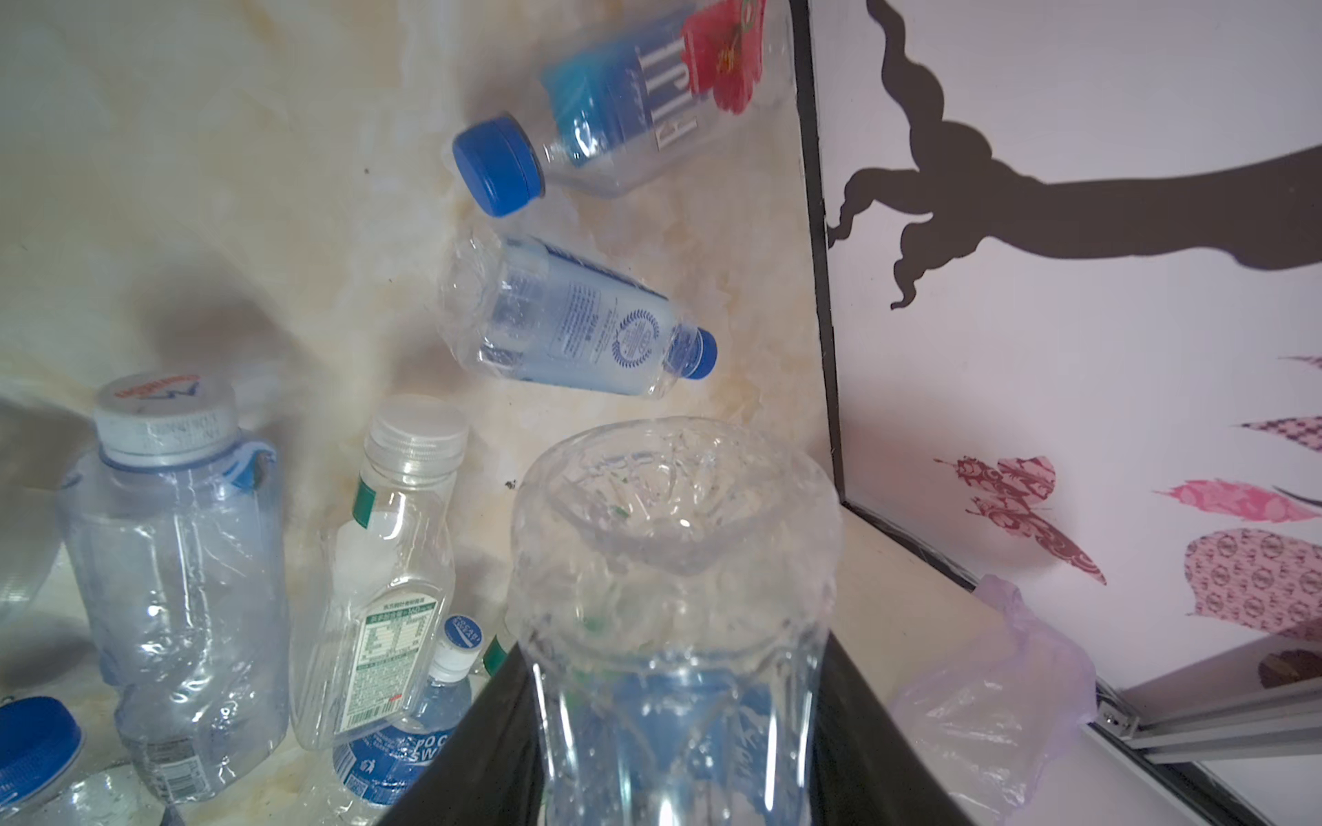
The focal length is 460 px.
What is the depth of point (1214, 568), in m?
0.371
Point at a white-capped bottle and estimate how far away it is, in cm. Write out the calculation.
Location: (392, 560)
Edges: (347, 741), (432, 397)
Size in pixels = sqrt((432 - 347)^2 + (741 - 397)^2) = 354 px
True size: about 16.8 cm
Depth = focal length * true size / size in pixels = 460 * 16.8 / 354 = 21.8 cm
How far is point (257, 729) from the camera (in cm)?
20.9
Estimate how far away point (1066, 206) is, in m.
0.281
